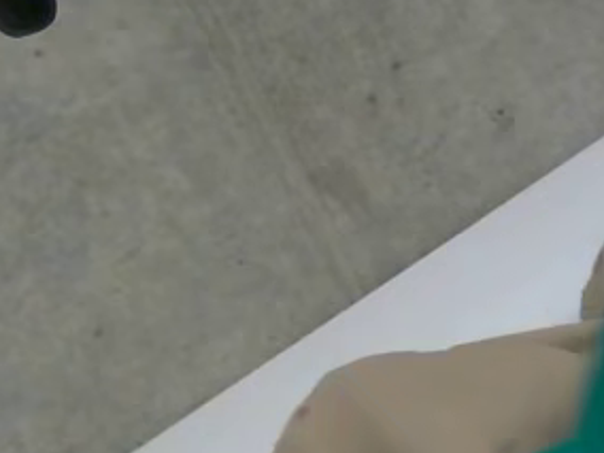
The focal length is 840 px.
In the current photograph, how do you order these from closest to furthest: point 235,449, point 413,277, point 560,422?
point 560,422, point 235,449, point 413,277

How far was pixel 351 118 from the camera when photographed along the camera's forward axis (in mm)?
750

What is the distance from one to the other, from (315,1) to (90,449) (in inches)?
16.74

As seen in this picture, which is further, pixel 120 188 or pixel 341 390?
pixel 120 188

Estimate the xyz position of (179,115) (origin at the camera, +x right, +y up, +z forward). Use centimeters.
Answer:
(-10.1, 9.2, 70.1)

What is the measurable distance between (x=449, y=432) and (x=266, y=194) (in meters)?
0.445

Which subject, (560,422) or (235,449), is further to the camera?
(235,449)

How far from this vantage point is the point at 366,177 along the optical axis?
758 mm

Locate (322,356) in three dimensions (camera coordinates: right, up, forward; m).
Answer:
(0.017, -0.105, 0.678)

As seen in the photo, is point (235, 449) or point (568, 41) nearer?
point (235, 449)

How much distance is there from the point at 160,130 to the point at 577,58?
0.422 meters

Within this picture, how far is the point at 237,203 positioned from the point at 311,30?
165mm

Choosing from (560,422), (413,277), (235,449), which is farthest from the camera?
(413,277)

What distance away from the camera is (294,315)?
2.443ft

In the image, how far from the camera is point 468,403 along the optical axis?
12.58 inches

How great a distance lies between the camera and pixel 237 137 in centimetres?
71.7

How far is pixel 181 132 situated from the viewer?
27.62 inches

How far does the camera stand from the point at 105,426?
27.53 inches

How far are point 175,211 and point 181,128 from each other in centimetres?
6.9

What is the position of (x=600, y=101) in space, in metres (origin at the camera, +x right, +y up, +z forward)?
(0.305, 0.128, 0.834)

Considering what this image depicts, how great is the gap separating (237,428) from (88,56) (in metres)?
0.315

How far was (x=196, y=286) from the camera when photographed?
2.348ft

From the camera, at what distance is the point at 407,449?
0.298 metres
